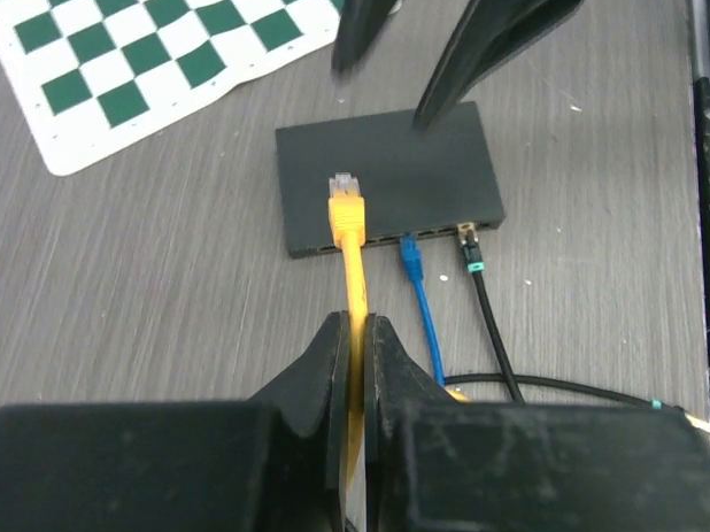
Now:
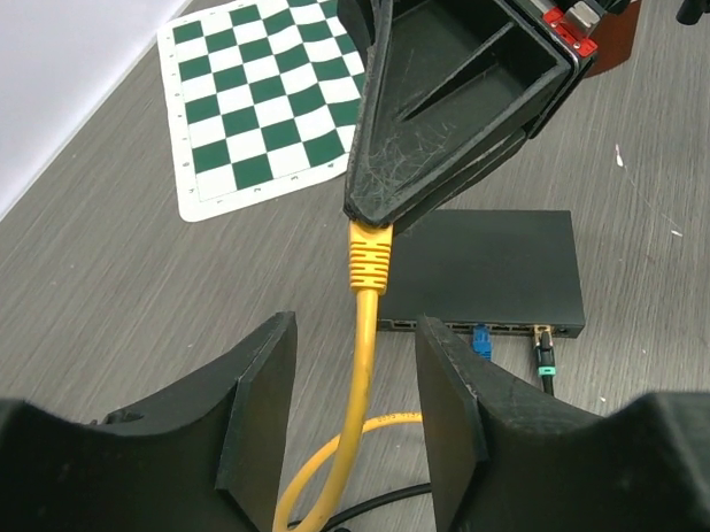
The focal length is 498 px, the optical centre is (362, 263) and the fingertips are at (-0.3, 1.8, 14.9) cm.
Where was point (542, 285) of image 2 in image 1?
[459, 182]
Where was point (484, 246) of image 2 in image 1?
[397, 151]
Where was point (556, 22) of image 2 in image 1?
out of view
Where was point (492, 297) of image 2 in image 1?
[413, 203]
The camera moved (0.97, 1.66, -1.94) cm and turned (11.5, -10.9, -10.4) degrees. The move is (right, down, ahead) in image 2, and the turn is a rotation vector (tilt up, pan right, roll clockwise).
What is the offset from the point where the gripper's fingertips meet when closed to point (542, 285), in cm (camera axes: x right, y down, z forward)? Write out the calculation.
Same point in image 1: (459, 182)
Lens distortion: small
With the camera's turn undone = (459, 182) rotated by (-11.5, 10.9, 10.4) degrees = (566, 309)
Disparity in x = 566 - 542 = 24 px
Pixels from centre = 566 - 362 = 204 px
Depth = (focal length * move right - pixels from centre * move ahead) / disparity = (498 * 0.97 - 204 * (-1.94)) / 24 = (483.06 - (-395.76)) / 24 = 878.82 / 24 = 36.6 cm
Right of the camera = (x - centre x) * depth / focal length = (542 - 362) * 36.6 / 498 = 13.2 cm
Down from the camera = (y - centre y) * depth / focal length = (285 - 263) * 36.6 / 498 = 1.6 cm
Offset = (right, down, depth) - fingertips = (13.2, 1.6, 36.6) - (-0.3, 1.8, 14.9) = (13.5, -0.2, 21.7) cm
Between the fingers? no
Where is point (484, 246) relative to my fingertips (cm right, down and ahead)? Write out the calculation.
Same point in image 1: (397, 151)
Lens distortion: small
With the camera's turn undone = (397, 151) rotated by (-11.5, 10.9, 10.4) degrees = (504, 267)
Disparity in y = 267 - 246 = 21 px
Pixels from centre = 267 - 263 = 4 px
Depth = (focal length * move down - pixels from centre * move ahead) / disparity = (498 * 1.66 - 4 * (-1.94)) / 21 = (826.68 - (-7.76)) / 21 = 834.44 / 21 = 39.7 cm
Right of the camera = (x - centre x) * depth / focal length = (484 - 362) * 39.7 / 498 = 9.7 cm
Down from the camera = (y - centre y) * depth / focal length = (246 - 263) * 39.7 / 498 = -1.4 cm
Offset = (right, down, depth) - fingertips = (9.7, -1.4, 39.7) - (-0.3, 1.8, 14.9) = (10.0, -3.2, 24.8) cm
Between the fingers? no
